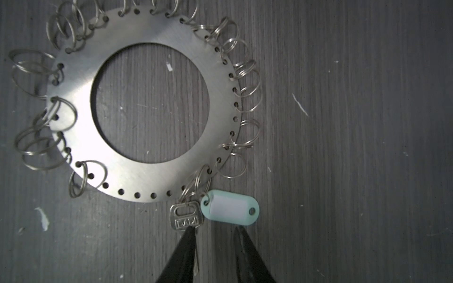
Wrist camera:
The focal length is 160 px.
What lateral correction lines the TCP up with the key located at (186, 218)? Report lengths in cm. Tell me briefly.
About 2.1 cm to the left, I think.
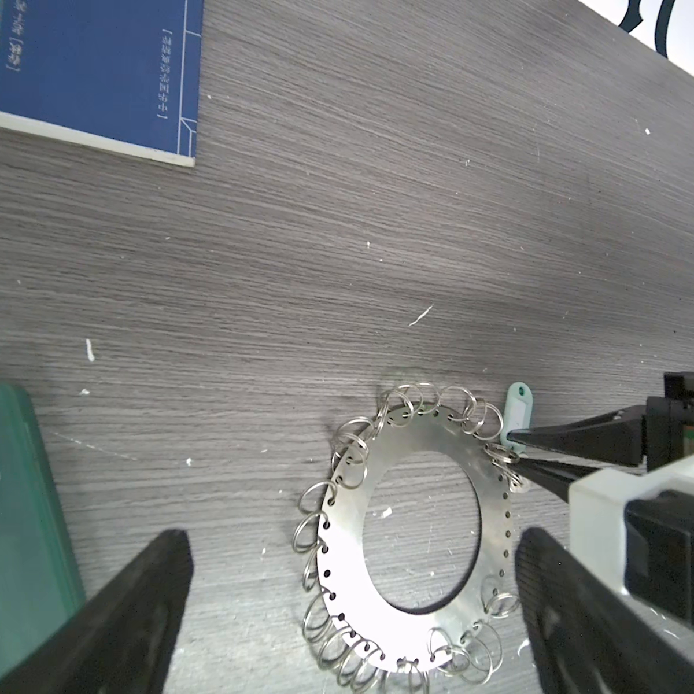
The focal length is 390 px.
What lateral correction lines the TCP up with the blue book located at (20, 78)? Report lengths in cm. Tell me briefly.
About 14.6 cm to the left, I think.
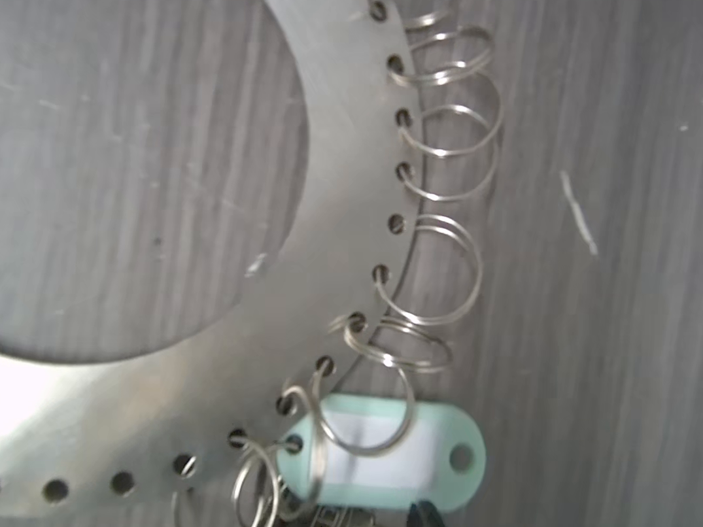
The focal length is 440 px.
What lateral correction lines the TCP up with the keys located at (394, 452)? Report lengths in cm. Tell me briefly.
About 0.9 cm to the right, I think.
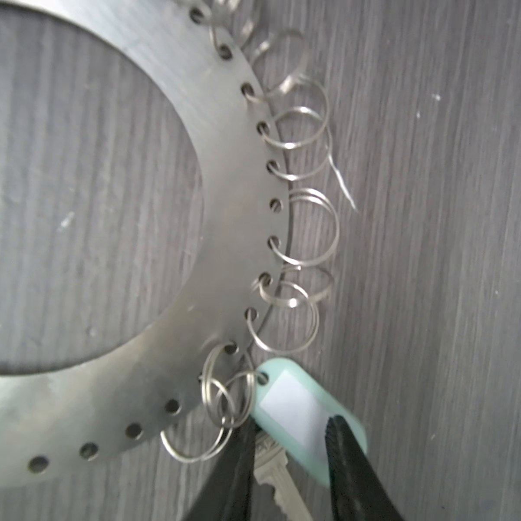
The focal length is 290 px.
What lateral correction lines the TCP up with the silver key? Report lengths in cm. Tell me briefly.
About 0.4 cm to the left, I think.
